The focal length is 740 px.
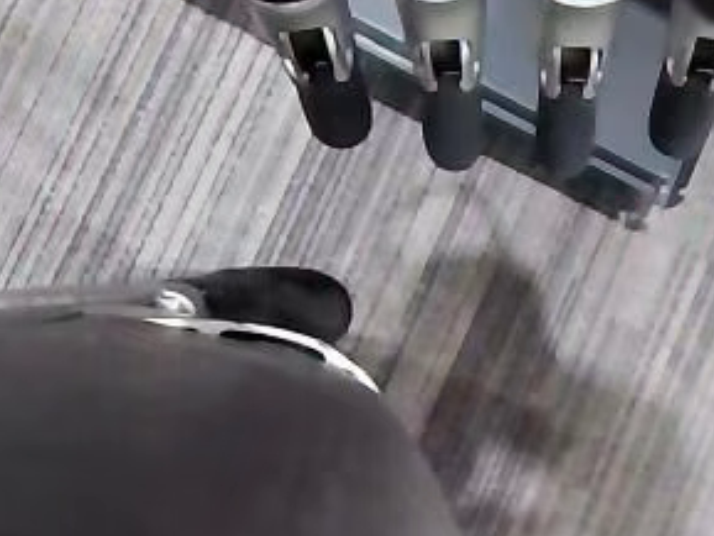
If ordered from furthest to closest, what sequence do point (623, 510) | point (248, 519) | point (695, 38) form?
point (623, 510) → point (248, 519) → point (695, 38)

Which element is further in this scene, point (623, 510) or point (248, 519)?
point (623, 510)

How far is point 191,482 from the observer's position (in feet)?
0.461

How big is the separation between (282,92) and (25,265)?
0.218 m

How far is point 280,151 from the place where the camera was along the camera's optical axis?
604 mm

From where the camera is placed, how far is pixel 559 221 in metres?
0.592

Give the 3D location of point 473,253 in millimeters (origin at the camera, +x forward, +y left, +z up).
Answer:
(593, -91, 12)

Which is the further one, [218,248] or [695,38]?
[218,248]

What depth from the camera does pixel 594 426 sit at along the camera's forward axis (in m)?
0.580

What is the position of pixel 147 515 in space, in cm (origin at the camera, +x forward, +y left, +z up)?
(13.1, 3.3, -4.0)

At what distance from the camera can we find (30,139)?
0.610 m

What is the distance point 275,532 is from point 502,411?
0.470 m

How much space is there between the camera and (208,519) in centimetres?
13.4

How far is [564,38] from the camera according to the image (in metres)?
0.136

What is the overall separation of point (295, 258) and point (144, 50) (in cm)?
18.0

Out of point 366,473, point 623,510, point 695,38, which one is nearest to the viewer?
point 695,38

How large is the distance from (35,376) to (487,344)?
454 millimetres

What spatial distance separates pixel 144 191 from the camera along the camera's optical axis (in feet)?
1.985

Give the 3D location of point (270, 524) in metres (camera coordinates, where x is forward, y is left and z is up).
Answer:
(0.138, 0.015, -0.046)

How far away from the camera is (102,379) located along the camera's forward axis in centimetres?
16.8

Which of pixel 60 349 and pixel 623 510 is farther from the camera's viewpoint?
pixel 623 510

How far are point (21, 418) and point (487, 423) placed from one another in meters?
0.473

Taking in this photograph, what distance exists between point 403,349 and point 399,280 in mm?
54
